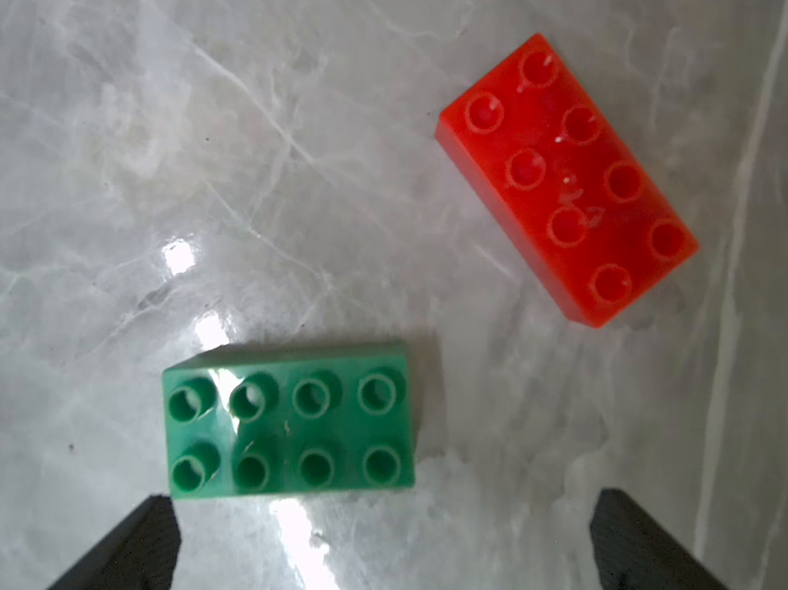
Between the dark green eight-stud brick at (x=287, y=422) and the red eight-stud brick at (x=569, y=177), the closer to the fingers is the dark green eight-stud brick.
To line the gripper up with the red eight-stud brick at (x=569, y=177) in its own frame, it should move 1.9 inches right and 2.1 inches up.
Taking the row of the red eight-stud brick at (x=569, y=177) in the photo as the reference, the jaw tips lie below it.
